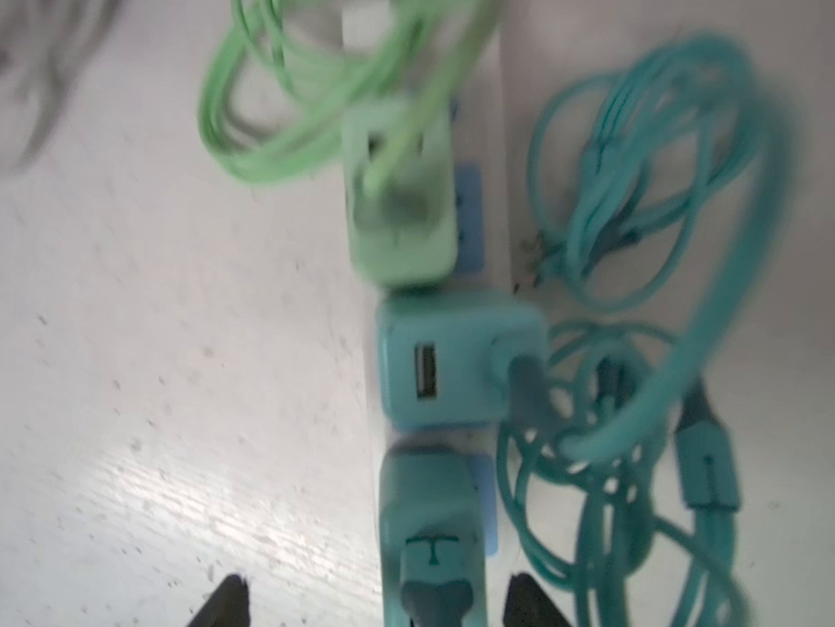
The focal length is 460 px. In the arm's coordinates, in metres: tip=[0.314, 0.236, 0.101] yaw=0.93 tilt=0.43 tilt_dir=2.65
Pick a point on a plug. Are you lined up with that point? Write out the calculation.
Plug: pixel (402, 226)
Where the gripper would land: (378, 564)
Gap right in the picture ≈ 0.006 m
Gap up in the picture ≈ 0.073 m
Picture right, in the arm's axes = (cos(yaw), sin(yaw)) = (cos(0.93), sin(0.93)) = (0.598, 0.802)
Picture up, in the arm's axes = (-sin(yaw), cos(yaw)) = (-0.802, 0.598)
Move = gap right × picture right + gap up × picture up = 0.006 × (0.598, 0.802) + 0.073 × (-0.802, 0.598) = (-0.055, 0.048) m
New position = tip + move = (0.314, 0.236) + (-0.055, 0.048) = (0.259, 0.284) m
Distance to move = √((-0.055)² + 0.048²) = 0.073 m
Lined up (within 0.02 m)? 0.073 ≥ 0.02, so no
